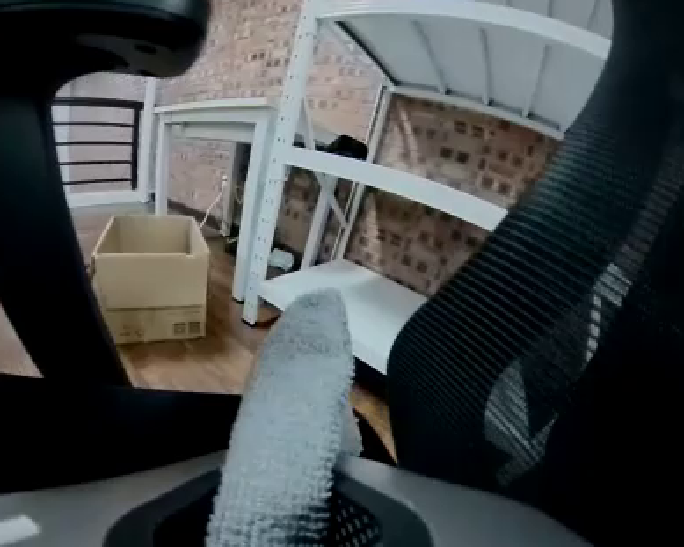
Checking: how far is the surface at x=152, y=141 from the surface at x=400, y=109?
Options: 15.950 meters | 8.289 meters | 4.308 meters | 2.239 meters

2.239 meters

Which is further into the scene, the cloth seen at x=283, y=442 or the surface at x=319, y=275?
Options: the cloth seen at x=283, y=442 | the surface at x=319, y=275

the surface at x=319, y=275

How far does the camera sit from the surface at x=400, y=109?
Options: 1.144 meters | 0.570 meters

1.144 meters

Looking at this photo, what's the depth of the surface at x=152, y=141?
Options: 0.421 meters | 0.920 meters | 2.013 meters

2.013 meters

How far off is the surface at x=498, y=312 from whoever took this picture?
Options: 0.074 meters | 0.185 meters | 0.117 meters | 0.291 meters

0.117 meters

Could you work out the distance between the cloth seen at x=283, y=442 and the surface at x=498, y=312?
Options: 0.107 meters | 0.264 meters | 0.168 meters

0.107 meters

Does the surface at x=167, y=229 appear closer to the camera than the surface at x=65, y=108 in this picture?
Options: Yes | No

Yes

